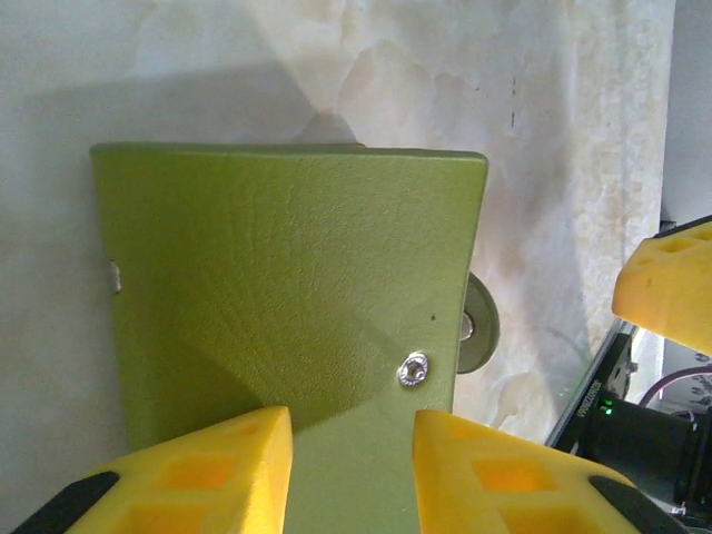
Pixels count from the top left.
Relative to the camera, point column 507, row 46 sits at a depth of 182mm.
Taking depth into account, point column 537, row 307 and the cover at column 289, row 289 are 202mm apart.
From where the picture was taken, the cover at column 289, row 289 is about 85mm away.
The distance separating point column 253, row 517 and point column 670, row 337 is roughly 155mm.
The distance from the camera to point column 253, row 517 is 62mm.
